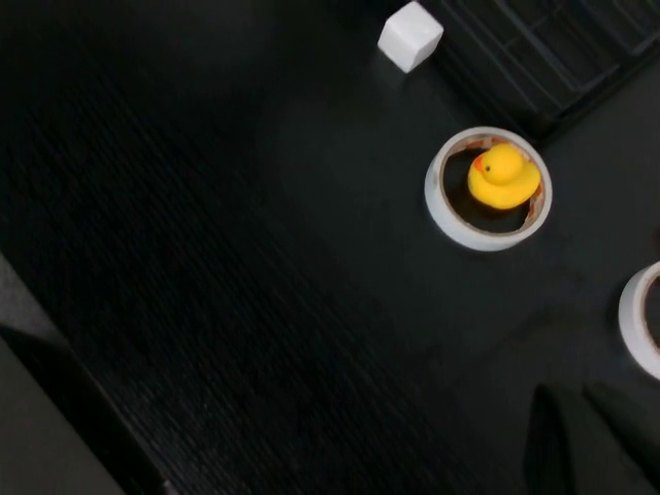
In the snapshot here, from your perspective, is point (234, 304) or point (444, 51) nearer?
point (234, 304)

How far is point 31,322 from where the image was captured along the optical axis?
0.404 m

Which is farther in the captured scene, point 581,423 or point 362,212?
point 362,212

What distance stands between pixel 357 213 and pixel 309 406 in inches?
5.61

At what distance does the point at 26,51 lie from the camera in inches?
17.64

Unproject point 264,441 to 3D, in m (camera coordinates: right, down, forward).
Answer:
(-0.041, 0.117, 0.406)

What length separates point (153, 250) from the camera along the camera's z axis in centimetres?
42.6

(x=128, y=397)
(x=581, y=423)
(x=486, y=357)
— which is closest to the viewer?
(x=581, y=423)

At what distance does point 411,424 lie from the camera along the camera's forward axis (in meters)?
0.426

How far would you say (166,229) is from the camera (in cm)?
43.1

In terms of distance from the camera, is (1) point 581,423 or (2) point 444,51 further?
(2) point 444,51

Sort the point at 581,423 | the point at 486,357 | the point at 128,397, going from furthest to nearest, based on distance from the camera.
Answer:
the point at 486,357 → the point at 128,397 → the point at 581,423

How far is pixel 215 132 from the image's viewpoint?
1.498ft

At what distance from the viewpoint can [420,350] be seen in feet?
1.445

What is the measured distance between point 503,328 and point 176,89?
296mm

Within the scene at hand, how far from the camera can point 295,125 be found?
0.470 meters

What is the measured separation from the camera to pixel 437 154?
48.4 cm

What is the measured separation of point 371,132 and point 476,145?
82 mm

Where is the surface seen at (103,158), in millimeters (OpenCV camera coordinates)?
(-155, -71, 437)

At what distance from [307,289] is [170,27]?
224 mm

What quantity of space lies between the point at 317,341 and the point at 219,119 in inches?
7.01

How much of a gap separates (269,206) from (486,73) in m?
0.199

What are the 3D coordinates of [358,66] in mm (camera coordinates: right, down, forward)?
(24, -153, 493)
